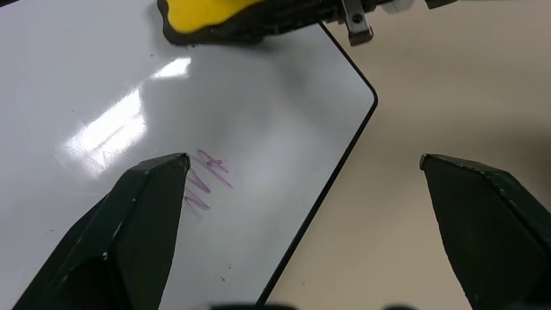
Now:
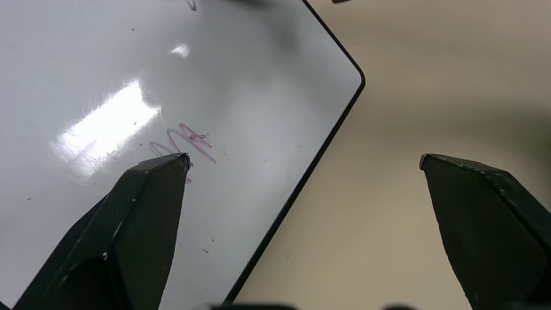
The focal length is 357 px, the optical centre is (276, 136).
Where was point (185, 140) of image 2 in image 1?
[201, 165]
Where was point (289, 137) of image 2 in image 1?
[304, 159]
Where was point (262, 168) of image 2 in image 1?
[278, 191]
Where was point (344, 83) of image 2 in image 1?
[357, 102]
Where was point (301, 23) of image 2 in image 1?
[315, 43]
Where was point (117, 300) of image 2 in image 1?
on the gripper
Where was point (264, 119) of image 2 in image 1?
[279, 141]
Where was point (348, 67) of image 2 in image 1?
[362, 86]
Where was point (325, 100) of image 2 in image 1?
[339, 120]
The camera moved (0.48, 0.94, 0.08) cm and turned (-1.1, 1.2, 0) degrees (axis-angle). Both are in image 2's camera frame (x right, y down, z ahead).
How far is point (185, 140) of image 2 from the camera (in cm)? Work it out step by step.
Same point in image 1: (201, 165)
Lens distortion: small
With the camera's turn undone = (201, 165) rotated by (1.1, -1.2, 0) degrees = (193, 158)
Disparity in y = 158 - 140 = 18 px
Pixels from centre = 158 - 136 = 22 px
Depth = (focal length * move down - pixels from centre * move ahead) / disparity = (357 * 0.94 - 22 * 0.08) / 18 = (335.58 - 1.76) / 18 = 333.82 / 18 = 18.5 cm
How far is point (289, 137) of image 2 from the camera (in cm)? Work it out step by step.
Same point in image 1: (304, 159)
Lens distortion: small
With the camera's turn undone = (304, 159) rotated by (1.1, -1.2, 0) degrees = (296, 152)
Disparity in y = 152 - 137 = 15 px
Pixels from centre = 152 - 136 = 16 px
Depth = (focal length * move down - pixels from centre * move ahead) / disparity = (357 * 0.94 - 16 * 0.08) / 15 = (335.58 - 1.28) / 15 = 334.3 / 15 = 22.3 cm
